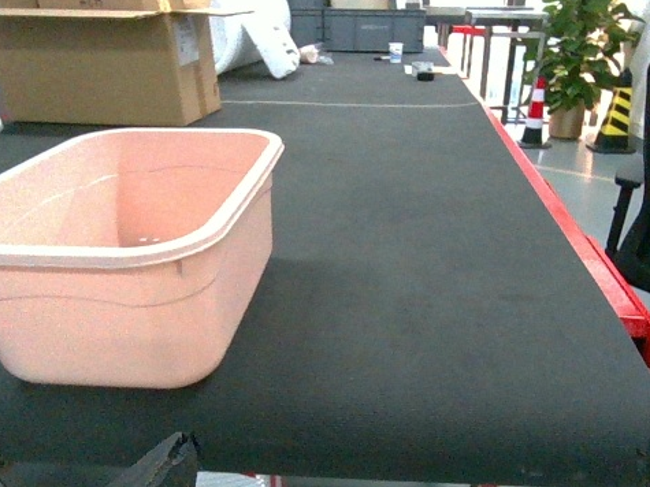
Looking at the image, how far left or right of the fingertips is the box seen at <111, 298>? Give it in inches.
left by 7.8 in

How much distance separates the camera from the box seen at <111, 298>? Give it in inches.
about 15.7 in

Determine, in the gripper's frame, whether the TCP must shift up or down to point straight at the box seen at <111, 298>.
down

